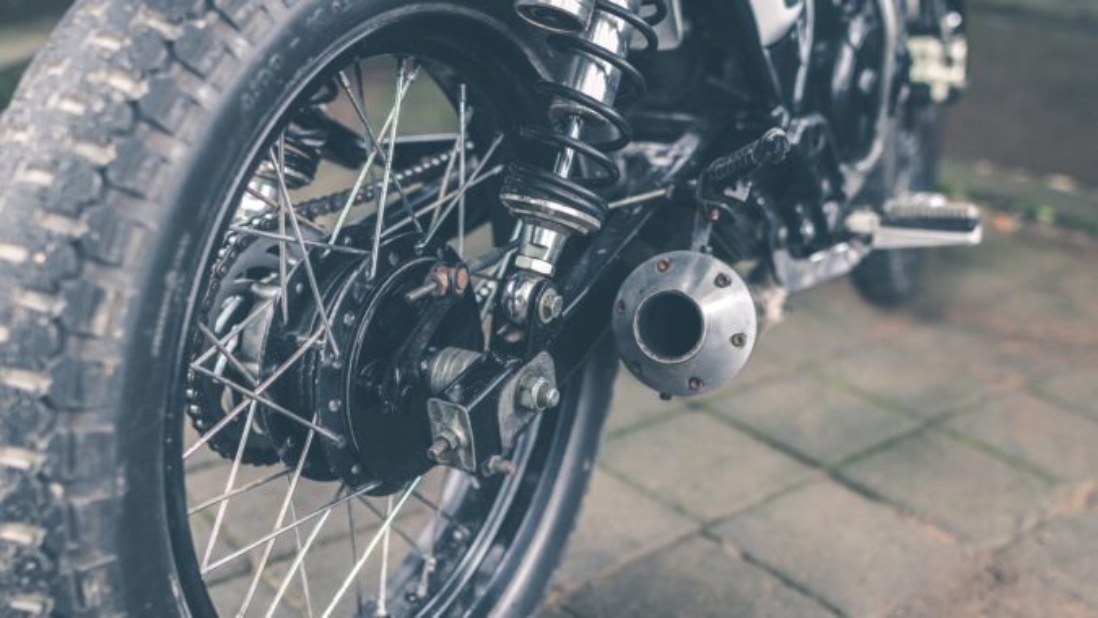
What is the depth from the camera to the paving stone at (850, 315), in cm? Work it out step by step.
Opposite edges: (779, 327), (905, 327)
Actual span across the line of sight ≈ 35.5 cm
Apparent span = 905 - 779 = 126 px
Focal length ≈ 1270 px
Distance from the camera = focal length * actual span / apparent span = 1270 * 35.5 / 126 = 357.8 cm
